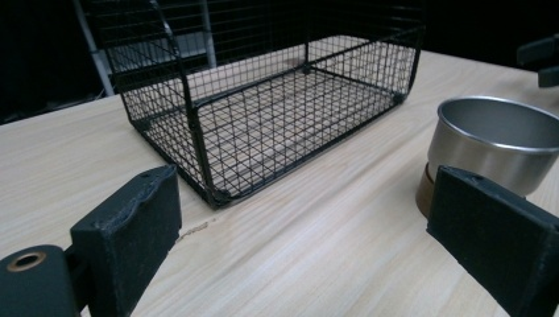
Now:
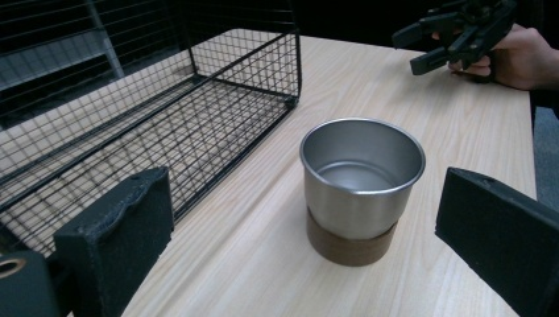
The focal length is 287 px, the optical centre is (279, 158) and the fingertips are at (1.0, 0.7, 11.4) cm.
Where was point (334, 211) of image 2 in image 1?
[465, 167]
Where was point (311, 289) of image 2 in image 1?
[424, 244]
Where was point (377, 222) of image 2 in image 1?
[508, 187]
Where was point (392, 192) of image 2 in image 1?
[533, 153]
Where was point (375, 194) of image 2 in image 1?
[515, 151]
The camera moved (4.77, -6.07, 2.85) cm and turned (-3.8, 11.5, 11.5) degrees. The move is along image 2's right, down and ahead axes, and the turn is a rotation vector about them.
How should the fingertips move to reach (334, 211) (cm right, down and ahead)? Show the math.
In image 1: (465, 167)
Lens distortion: small
Corrected for the turn = (465, 167) rotated by (3.8, -11.5, -11.5) degrees = (389, 120)
Parallax in y = 120 - 211 = -91 px
Pixels from centre = 120 - 158 = -38 px
Depth = (focal length · move down - pixels from centre · move ahead) / parallax = (287 · (-6.07) - (-38) · 2.85) / (-91) = (-1742.09 - (-108.3)) / (-91) = -1633.79 / (-91) = 18.0 cm
Right of the camera = (x - centre x) · depth / focal length = (334 - 279) · 18.0 / 287 = 3.4 cm
Down from the camera = (y - centre y) · depth / focal length = (211 - 158) · 18.0 / 287 = 3.3 cm
From the fingertips = (right, down, depth) - fingertips = (3.4, 3.3, 18.0) - (1.0, 0.7, 11.4) = (2.4, 2.6, 6.6) cm
Between the fingers? no
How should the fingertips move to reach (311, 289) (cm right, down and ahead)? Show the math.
In image 1: (424, 244)
Lens distortion: small
Corrected for the turn = (424, 244) rotated by (3.8, -11.5, -11.5) degrees = (367, 196)
Parallax in y = 196 - 289 = -93 px
Pixels from centre = 196 - 158 = 38 px
Depth = (focal length · move down - pixels from centre · move ahead) / parallax = (287 · (-6.07) - 38 · 2.85) / (-93) = (-1742.09 - 108.3) / (-93) = -1850.39 / (-93) = 19.9 cm
Right of the camera = (x - centre x) · depth / focal length = (311 - 279) · 19.9 / 287 = 2.2 cm
Down from the camera = (y - centre y) · depth / focal length = (289 - 158) · 19.9 / 287 = 9.1 cm
From the fingertips = (right, down, depth) - fingertips = (2.2, 9.1, 19.9) - (1.0, 0.7, 11.4) = (1.2, 8.4, 8.5) cm
Between the fingers? no
